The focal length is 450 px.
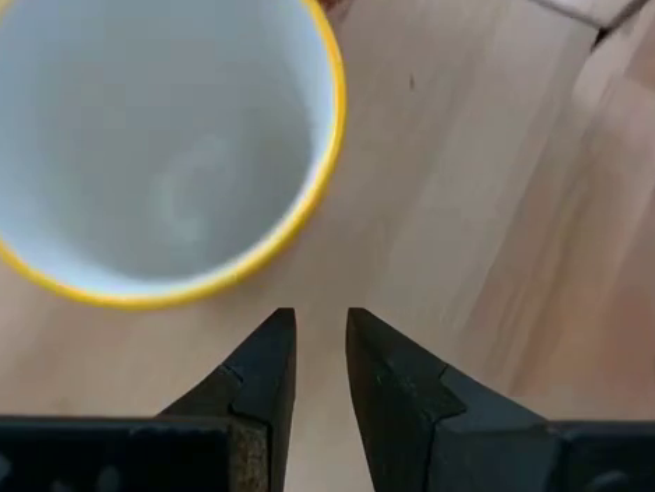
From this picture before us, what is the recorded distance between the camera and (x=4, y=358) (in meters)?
0.176

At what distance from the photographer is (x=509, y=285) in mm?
242

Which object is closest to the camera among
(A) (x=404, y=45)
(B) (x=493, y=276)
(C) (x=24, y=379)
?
(C) (x=24, y=379)

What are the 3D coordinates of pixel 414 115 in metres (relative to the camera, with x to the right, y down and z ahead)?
(0.038, -0.058, 0.205)

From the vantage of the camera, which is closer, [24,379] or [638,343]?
[24,379]

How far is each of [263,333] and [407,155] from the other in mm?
136

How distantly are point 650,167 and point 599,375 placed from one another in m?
0.115

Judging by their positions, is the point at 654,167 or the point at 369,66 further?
the point at 654,167

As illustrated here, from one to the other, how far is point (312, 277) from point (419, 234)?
0.050 metres

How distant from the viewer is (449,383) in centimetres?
7.0

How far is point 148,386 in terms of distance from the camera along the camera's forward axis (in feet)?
0.588

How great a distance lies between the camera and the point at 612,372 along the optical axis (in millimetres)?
239

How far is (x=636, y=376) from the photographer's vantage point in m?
0.240

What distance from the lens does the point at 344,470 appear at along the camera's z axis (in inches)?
7.16

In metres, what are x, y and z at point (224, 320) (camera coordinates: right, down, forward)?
(-0.043, 0.031, 0.185)

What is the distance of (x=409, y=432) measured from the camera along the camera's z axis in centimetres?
6.8

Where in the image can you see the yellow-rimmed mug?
(144, 140)

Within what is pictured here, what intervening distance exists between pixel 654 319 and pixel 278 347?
0.789 ft
